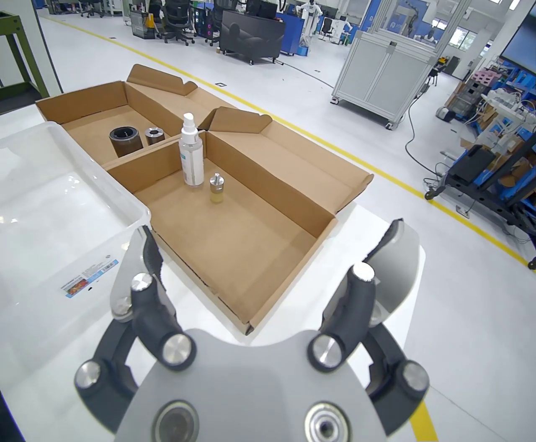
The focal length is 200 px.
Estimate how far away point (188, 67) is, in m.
2.769
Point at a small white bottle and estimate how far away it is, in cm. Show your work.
Pixel: (190, 145)
Opposite edges: (179, 151), (203, 148)
Span in the image = √((203 - 179)² + (151 - 148)²) = 24 px
Actual span ≈ 4.0 cm
Distance = focal length · actual span / span in the image = 200 · 4.0 / 24 = 33.3 cm
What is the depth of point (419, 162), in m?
2.083
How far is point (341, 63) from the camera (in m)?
5.290
